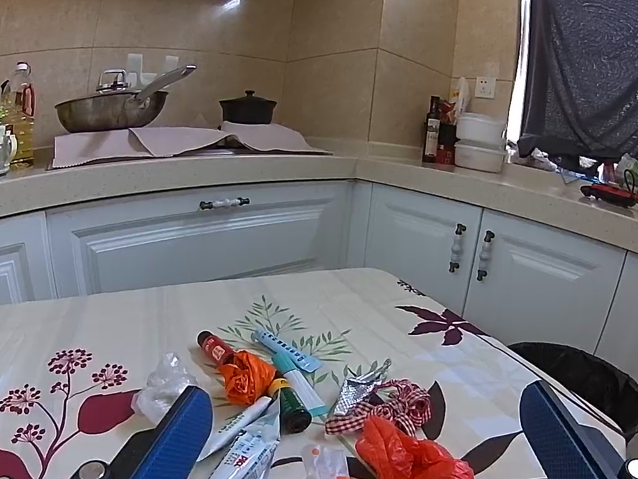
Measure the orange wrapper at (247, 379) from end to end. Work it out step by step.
True span ≈ 4.0 cm
Edge pixels: (232, 361), (262, 396)
Span in the image = √((262 - 232)² + (396 - 361)²) = 46 px
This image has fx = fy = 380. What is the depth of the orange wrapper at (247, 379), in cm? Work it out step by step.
Distance from the camera = focal length × true span / span in the image = 380 × 4.0 / 46 = 33.0 cm
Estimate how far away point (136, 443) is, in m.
0.076
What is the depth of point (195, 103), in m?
1.133
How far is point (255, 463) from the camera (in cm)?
23.3
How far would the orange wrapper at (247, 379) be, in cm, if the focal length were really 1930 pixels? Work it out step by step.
Distance from the camera = focal length × true span / span in the image = 1930 × 4.0 / 46 = 167.8 cm
